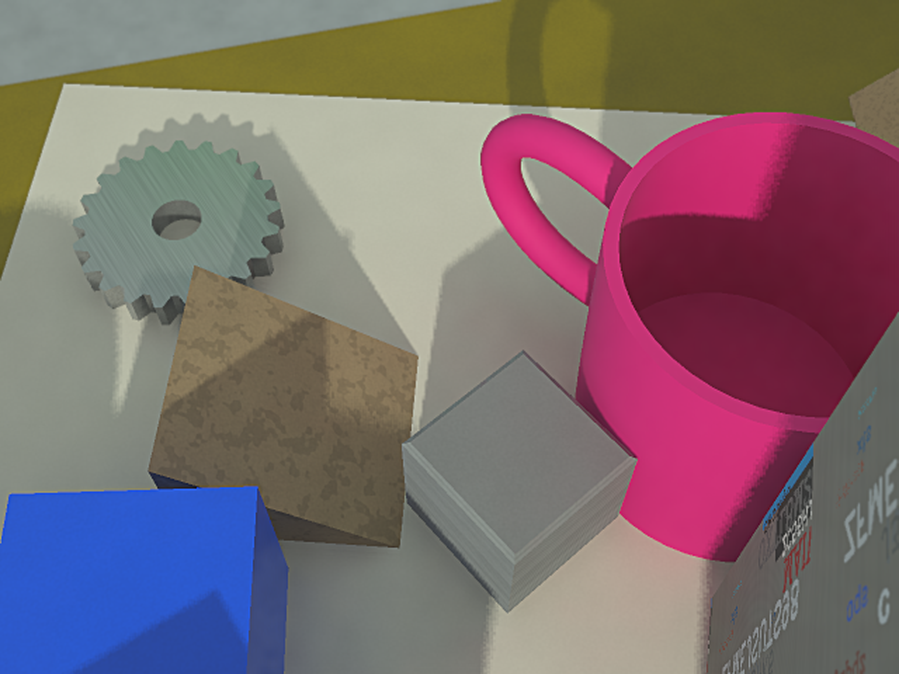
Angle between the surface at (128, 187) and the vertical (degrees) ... 90°
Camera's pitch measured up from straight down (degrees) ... 31°
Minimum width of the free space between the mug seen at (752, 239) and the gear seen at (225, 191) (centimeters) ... 5.9 centimeters
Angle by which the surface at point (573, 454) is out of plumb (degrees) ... 90°
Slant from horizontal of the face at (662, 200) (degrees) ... 90°
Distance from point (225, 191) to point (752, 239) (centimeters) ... 14.0 centimeters
